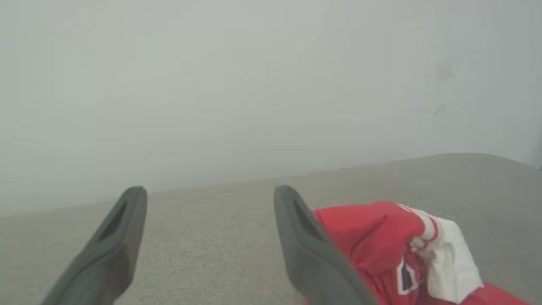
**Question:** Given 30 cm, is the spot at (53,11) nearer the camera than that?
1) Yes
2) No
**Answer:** 2

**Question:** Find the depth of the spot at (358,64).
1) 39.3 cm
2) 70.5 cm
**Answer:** 2

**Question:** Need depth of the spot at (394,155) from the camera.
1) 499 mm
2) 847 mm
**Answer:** 2

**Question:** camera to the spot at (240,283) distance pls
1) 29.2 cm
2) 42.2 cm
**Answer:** 1

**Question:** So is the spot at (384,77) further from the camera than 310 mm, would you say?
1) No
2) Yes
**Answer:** 2

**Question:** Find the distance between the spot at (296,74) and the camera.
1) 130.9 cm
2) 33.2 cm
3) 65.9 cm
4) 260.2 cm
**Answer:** 3

